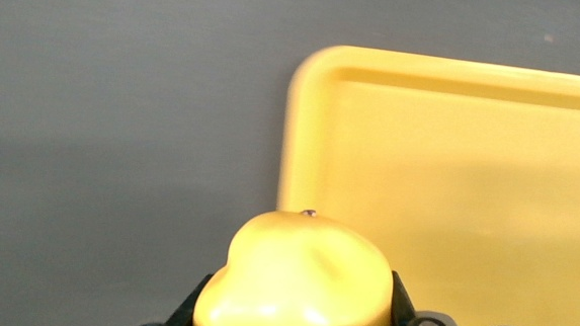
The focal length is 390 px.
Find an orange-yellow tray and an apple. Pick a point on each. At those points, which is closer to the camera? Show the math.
Orange-yellow tray: pixel (496, 179), depth ≈ 30.4 cm
Apple: pixel (291, 318), depth ≈ 10.7 cm
Compare the depths: 10.7 < 30.4
Closer: apple
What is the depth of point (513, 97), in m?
0.290
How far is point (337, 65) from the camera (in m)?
0.272
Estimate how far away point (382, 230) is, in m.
0.308
